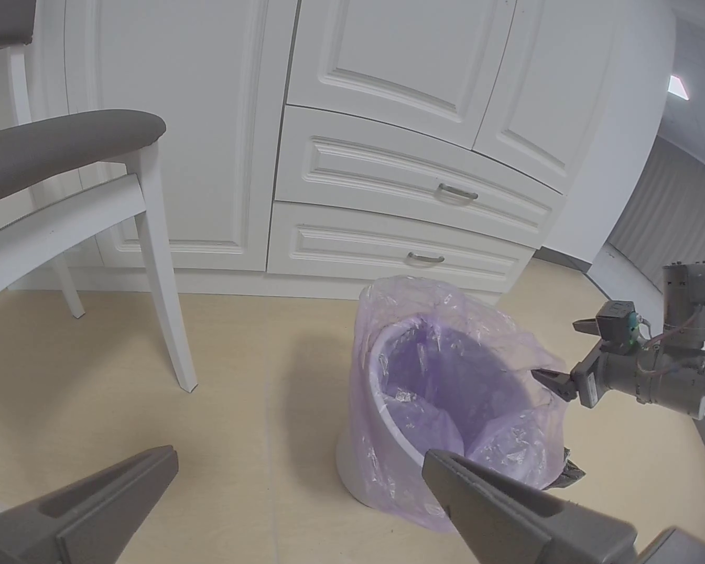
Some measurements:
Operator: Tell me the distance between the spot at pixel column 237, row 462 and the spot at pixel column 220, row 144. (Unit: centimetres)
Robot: 55.0
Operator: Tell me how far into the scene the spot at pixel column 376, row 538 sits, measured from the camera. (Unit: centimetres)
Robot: 30.7
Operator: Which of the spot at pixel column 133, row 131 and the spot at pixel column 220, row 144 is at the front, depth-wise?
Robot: spot at pixel column 133, row 131
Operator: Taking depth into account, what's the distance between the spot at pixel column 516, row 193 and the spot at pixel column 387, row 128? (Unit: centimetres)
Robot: 39.0
